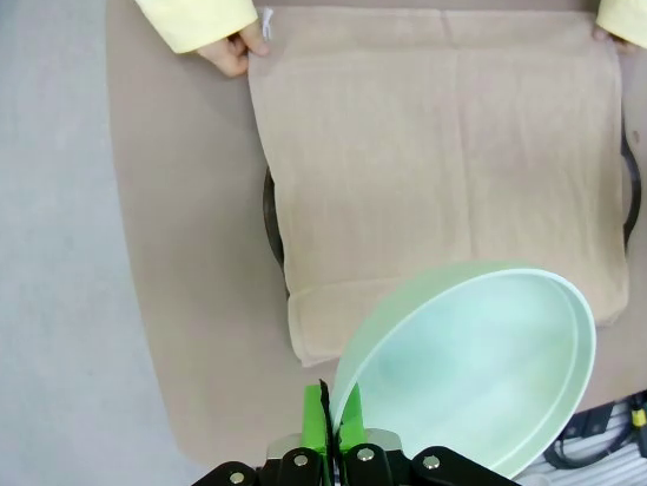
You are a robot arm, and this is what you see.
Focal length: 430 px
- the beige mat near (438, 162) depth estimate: 17.2 inches.
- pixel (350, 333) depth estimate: 17.9 inches.
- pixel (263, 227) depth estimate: 17.0 inches.
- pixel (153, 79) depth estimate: 15.6 inches.
